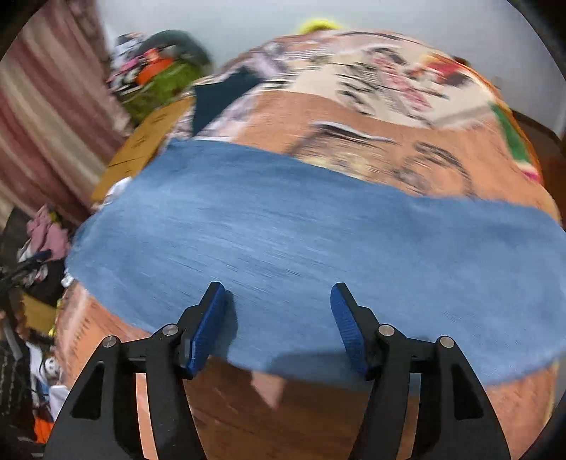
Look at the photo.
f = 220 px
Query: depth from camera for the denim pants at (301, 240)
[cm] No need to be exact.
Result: around 14 centimeters
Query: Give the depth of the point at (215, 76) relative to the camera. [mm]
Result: around 605 millimeters
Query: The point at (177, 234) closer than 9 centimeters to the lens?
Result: no
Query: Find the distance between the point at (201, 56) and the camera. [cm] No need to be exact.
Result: around 118 centimeters
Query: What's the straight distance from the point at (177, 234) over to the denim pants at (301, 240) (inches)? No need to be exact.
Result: around 4 inches
